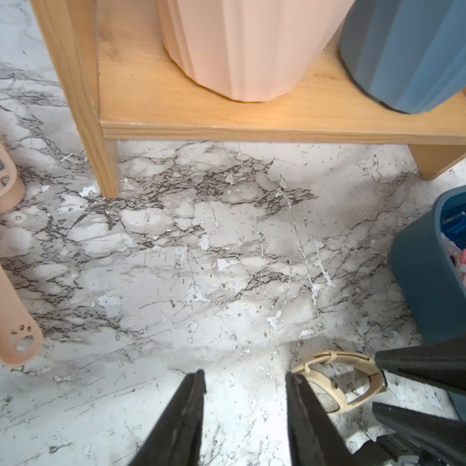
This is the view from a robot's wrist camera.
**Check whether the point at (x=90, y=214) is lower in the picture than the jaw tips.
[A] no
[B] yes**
A

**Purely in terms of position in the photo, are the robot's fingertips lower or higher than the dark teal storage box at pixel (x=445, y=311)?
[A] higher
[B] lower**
B

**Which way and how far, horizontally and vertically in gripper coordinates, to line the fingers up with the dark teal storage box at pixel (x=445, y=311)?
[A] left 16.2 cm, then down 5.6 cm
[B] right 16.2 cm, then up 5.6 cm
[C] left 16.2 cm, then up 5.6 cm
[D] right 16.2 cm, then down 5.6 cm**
D

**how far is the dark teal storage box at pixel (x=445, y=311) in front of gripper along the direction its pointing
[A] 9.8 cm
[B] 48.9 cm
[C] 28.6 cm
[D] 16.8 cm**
A

